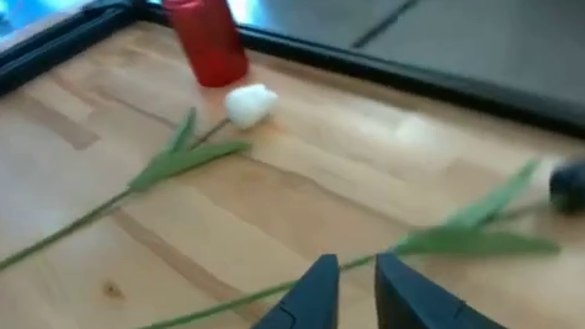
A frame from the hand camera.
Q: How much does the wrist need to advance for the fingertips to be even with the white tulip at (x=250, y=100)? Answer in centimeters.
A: 25.8 centimeters
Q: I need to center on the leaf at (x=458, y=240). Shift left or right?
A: right
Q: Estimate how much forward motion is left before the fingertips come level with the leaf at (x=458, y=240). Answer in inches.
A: 4.7 inches
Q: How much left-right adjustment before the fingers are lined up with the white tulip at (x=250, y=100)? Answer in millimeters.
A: left by 76 millimeters
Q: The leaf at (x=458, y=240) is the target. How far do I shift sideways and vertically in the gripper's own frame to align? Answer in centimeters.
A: right by 6.7 centimeters; down by 4.7 centimeters
